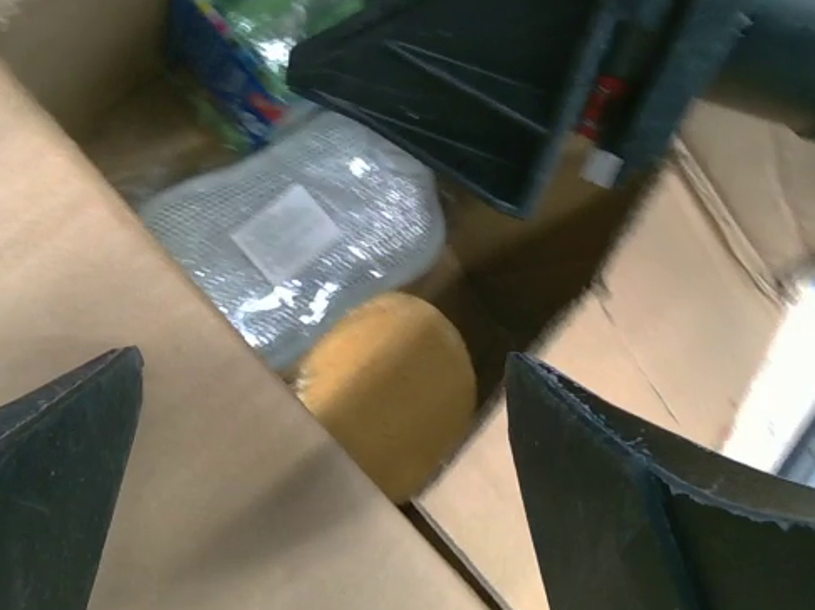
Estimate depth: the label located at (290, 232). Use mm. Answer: Depth: 289 millimetres.
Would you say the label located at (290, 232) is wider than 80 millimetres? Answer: No
